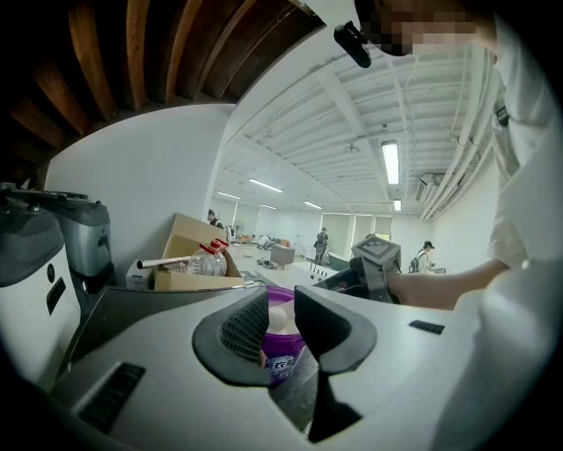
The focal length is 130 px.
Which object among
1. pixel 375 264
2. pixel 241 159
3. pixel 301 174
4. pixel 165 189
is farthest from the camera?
pixel 301 174

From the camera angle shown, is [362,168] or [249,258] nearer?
[362,168]

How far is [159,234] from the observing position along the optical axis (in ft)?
3.259

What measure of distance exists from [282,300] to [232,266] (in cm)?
86.3

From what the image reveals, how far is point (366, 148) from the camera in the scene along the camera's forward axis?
1.505m

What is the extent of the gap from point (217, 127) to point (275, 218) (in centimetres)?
360.5

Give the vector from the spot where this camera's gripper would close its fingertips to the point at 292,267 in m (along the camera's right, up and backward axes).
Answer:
(0.267, -1.035, -3.075)

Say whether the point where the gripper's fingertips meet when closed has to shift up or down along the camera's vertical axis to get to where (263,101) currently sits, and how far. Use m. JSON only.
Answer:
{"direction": "up", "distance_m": 1.303}

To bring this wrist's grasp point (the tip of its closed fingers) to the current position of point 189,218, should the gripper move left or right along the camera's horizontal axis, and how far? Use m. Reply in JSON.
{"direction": "left", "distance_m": 0.908}

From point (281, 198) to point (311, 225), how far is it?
1.309 metres

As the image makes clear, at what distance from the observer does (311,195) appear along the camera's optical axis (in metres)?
4.199

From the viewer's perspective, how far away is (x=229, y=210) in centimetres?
467.2

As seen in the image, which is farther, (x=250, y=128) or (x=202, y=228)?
(x=250, y=128)

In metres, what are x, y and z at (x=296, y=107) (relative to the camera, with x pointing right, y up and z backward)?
(0.182, 1.434, -1.339)

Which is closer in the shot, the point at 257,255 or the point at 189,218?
the point at 189,218

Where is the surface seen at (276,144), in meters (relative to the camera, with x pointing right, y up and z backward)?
(-0.086, 1.460, -2.231)

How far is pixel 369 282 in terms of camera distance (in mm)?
153

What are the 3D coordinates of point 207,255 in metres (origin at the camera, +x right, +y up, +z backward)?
(-0.452, -0.193, -0.738)

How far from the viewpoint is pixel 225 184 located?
4436mm

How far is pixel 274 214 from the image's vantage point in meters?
4.713

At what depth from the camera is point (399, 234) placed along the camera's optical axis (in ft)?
11.711

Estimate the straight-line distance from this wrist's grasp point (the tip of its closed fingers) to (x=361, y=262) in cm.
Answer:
13.7

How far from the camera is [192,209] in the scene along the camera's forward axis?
1205mm

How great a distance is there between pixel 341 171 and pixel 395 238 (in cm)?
310.8

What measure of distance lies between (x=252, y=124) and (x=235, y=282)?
2.130 meters

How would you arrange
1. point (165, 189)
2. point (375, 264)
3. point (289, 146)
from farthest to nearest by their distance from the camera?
point (289, 146), point (165, 189), point (375, 264)

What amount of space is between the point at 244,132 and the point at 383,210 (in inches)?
185.83
